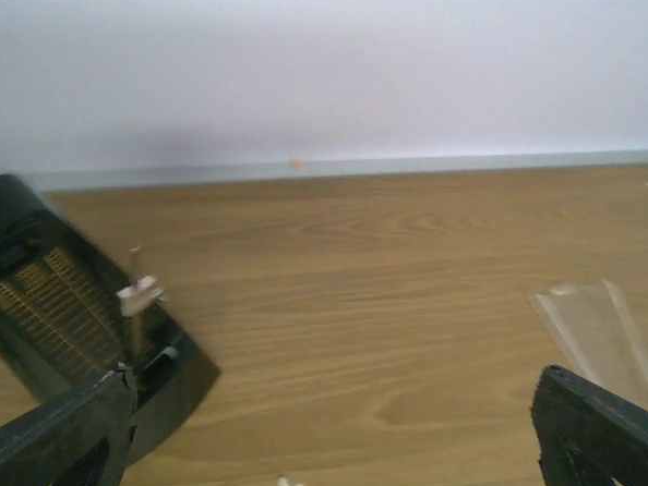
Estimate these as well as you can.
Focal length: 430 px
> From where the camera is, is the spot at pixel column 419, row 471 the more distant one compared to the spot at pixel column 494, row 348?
Nope
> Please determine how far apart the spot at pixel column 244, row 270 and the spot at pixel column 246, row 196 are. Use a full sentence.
Going straight from the spot at pixel column 244, row 270 to the spot at pixel column 246, row 196 covers 0.078m.
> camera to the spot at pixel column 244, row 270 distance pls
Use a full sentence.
The spot at pixel column 244, row 270 appears at a camera distance of 0.364m.
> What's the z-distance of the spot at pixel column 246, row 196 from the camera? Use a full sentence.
The distance between the camera and the spot at pixel column 246, row 196 comes out to 0.403m.
